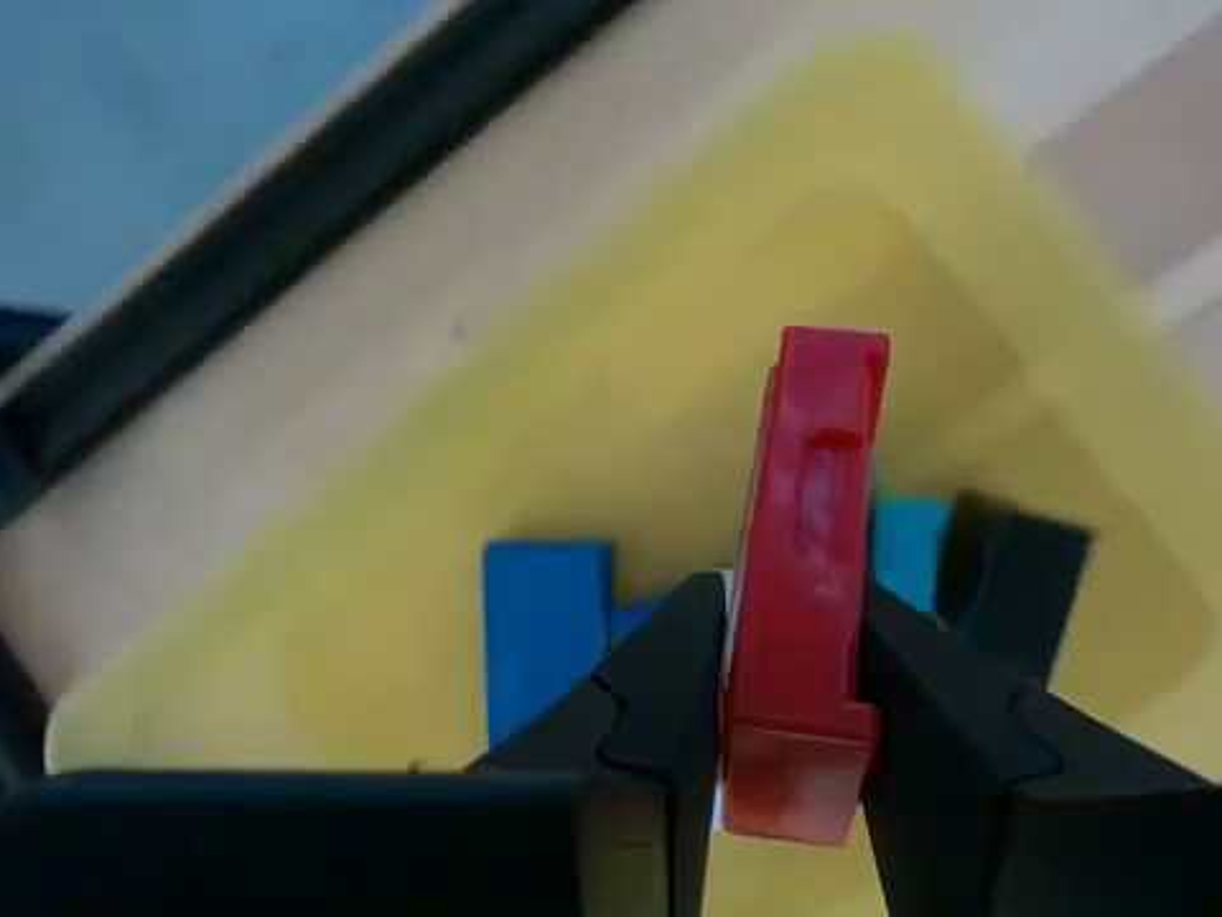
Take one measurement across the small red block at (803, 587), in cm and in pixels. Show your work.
Real span ≈ 5.6 cm
Edge pixels: (797, 841), (811, 327)
Span in the image = √((811 − 797)² + (841 − 327)²) = 514 px
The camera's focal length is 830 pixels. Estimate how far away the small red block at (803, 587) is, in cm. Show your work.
Distance = focal length × real span ÷ span in the image = 830 × 5.6 ÷ 514 = 9.0 cm
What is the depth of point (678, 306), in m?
0.23
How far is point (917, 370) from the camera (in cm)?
22.6
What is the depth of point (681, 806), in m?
0.06
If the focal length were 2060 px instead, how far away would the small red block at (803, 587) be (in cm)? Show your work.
Distance = focal length × real span ÷ span in the image = 2060 × 5.6 ÷ 514 = 22.4 cm
